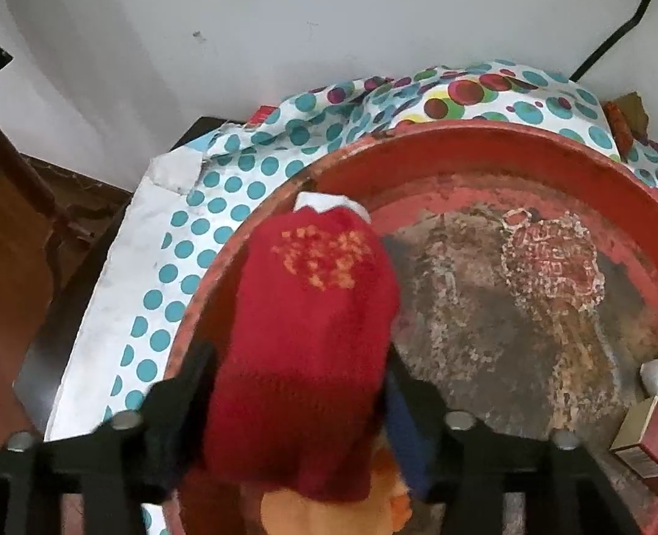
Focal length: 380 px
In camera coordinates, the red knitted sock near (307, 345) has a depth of 96 millimeters.
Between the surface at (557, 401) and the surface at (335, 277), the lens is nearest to the surface at (335, 277).
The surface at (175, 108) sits 557 millimeters from the camera.
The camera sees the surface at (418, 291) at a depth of 199 millimeters.
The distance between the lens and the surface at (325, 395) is 94 millimeters.
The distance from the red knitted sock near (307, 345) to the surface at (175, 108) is 600 millimeters.
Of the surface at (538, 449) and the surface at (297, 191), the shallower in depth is the surface at (538, 449).
